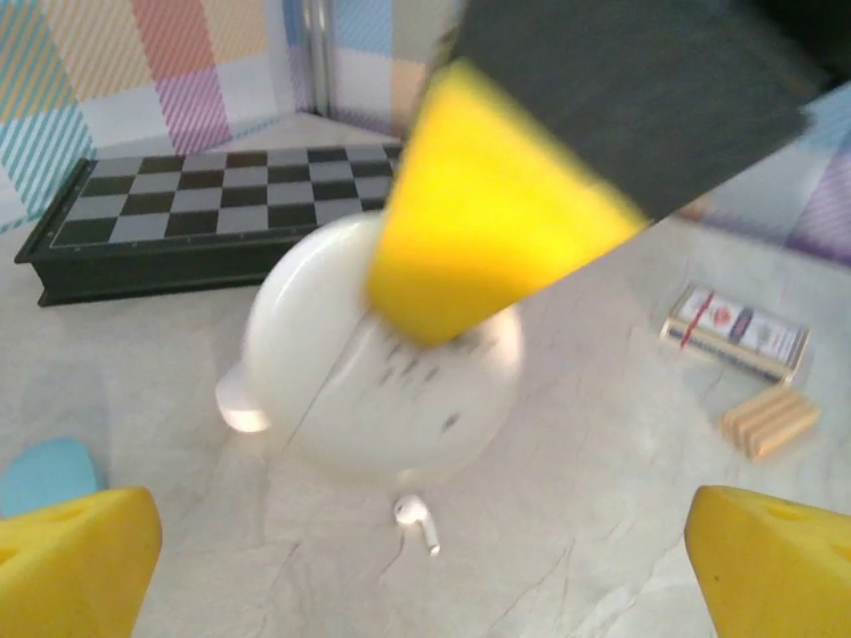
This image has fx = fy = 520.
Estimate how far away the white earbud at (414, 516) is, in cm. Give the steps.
Real size ≈ 2.8 cm
Opposite edges: (398, 500), (436, 538)
Apparent size = √((436 − 398)² + (538 − 500)²) = 54 px
Depth = focal length × real size ÷ apparent size = 520 × 2.8 ÷ 54 = 27.0 cm
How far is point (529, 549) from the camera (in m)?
0.266
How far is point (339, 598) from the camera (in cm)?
24.5
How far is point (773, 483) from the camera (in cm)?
30.1
